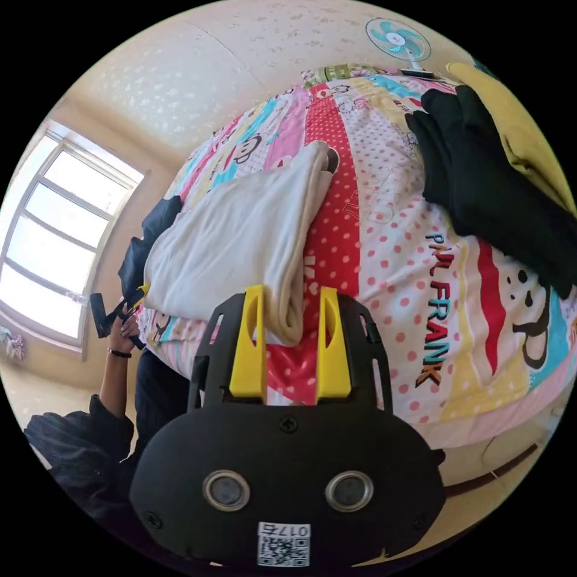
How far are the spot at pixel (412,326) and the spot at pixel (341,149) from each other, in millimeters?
roughly 390 millimeters
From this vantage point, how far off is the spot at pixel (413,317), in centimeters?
roughly 15 centimeters
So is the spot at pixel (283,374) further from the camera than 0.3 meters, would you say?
no
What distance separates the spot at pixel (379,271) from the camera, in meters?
roughly 0.17 meters
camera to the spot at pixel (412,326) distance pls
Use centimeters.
roughly 14 centimeters
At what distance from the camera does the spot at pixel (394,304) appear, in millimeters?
roughly 157 millimeters
